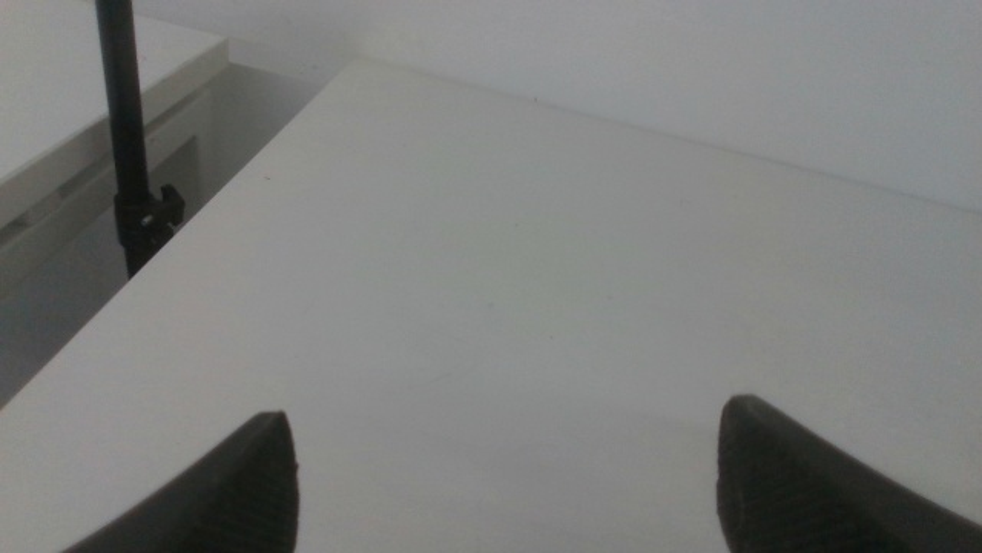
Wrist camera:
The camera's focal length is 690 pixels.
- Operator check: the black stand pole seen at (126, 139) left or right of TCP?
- left
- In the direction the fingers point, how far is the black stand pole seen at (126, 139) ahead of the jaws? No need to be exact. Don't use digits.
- twenty-eight centimetres
